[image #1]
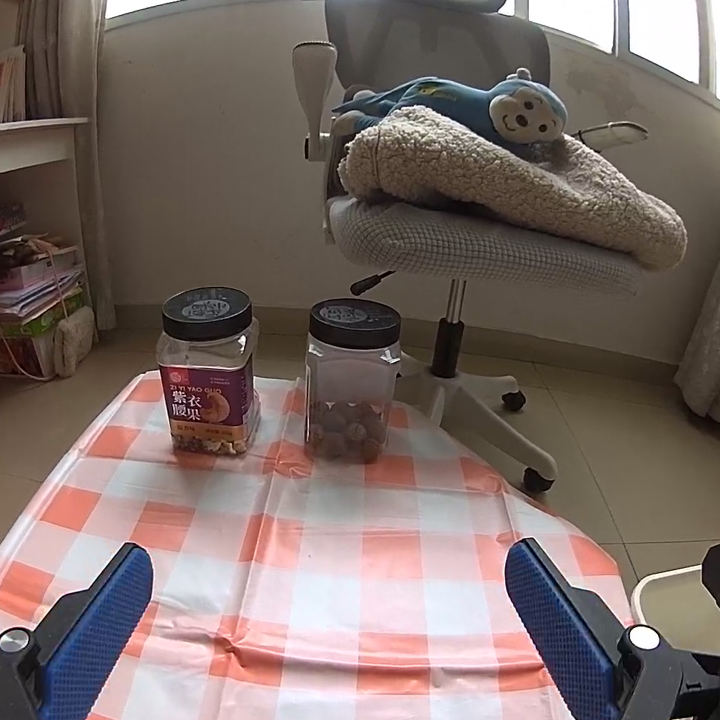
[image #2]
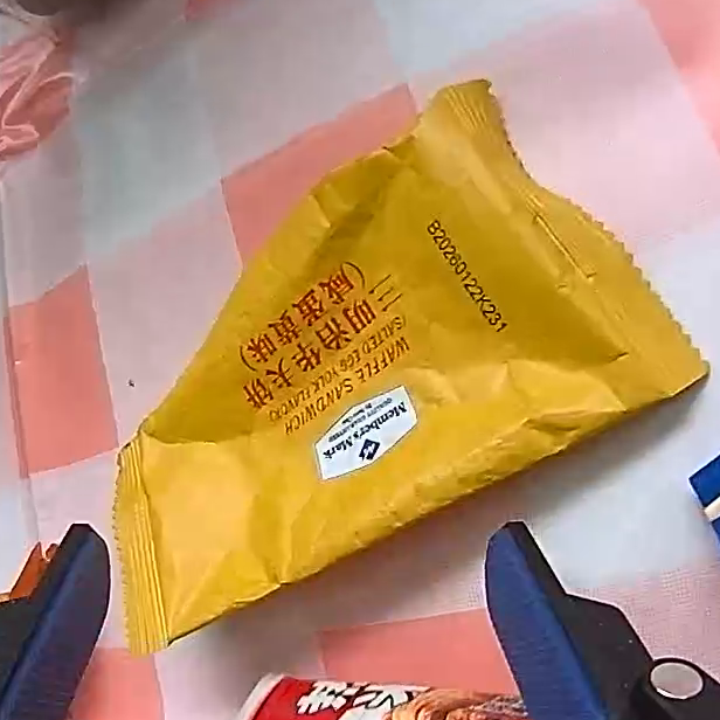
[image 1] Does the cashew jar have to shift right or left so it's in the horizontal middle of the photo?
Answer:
Right
